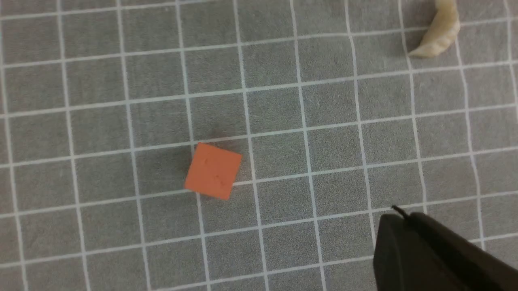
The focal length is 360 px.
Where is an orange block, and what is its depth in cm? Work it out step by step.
Pixel: (213, 171)
Edges: (205, 194), (220, 148)
Size in the image = √((220 − 205)² + (194 − 148)²) = 48 px
Real size ≈ 3.7 cm
Depth = focal length × real size ÷ size in the image = 360 × 3.7 ÷ 48 = 27.8 cm
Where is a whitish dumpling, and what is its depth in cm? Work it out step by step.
Pixel: (438, 32)
Edges: (430, 26), (455, 39)
Size in the image = √((455 − 430)² + (39 − 26)²) = 28 px
Real size ≈ 2.5 cm
Depth = focal length × real size ÷ size in the image = 360 × 2.5 ÷ 28 = 32.1 cm
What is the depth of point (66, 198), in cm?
30.2
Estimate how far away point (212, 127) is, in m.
0.311
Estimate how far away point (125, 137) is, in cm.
30.6
